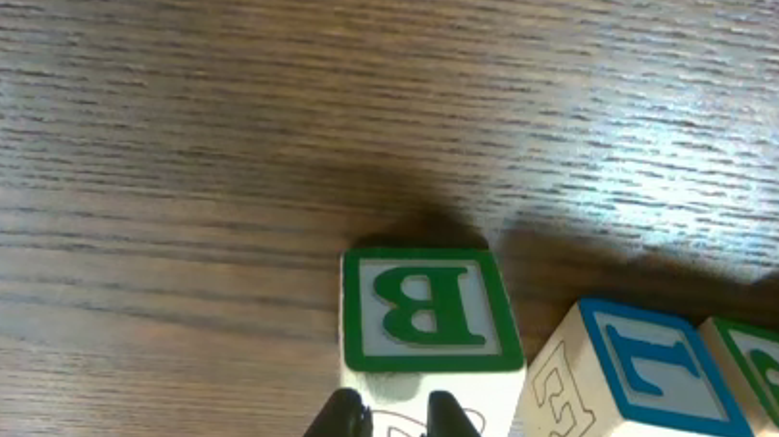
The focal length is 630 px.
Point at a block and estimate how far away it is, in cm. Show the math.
Position in the image: (427, 322)
Edges: (341, 362), (524, 362)
Span in pixels = 524 − 341 = 183 px
Real span ≈ 2.8 cm
Distance = focal length × real span / span in pixels = 630 × 2.8 / 183 = 9.6 cm
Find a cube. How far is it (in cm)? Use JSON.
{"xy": [637, 434], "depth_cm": 11.0}
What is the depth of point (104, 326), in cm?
13.0
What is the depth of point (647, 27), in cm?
9.7
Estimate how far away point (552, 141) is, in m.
0.108
